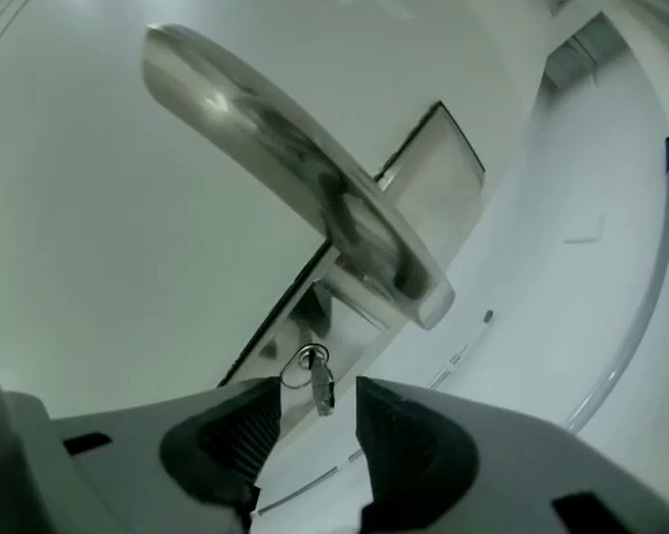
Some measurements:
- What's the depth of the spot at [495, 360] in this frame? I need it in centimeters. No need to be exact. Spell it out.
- Thirty-nine centimetres.
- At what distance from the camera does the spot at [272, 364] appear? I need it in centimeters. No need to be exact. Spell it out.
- Twelve centimetres.
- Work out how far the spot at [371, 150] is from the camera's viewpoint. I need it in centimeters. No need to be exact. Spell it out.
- Twelve centimetres.
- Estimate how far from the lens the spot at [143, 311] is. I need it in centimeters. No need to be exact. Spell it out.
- Nine centimetres.
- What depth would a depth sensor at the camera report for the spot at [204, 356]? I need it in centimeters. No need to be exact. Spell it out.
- Eleven centimetres.
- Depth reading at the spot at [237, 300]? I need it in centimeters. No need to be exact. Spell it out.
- Eleven centimetres.
